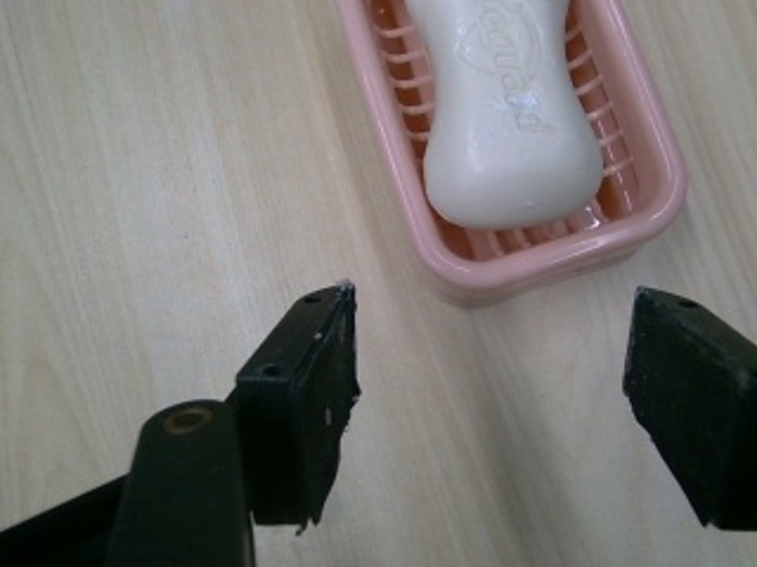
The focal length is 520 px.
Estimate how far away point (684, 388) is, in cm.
8.2
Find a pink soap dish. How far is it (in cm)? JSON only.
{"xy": [486, 265], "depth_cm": 14.7}
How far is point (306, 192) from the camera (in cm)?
18.2
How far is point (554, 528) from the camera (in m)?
0.167
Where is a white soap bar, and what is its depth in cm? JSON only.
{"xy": [514, 157], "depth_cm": 13.6}
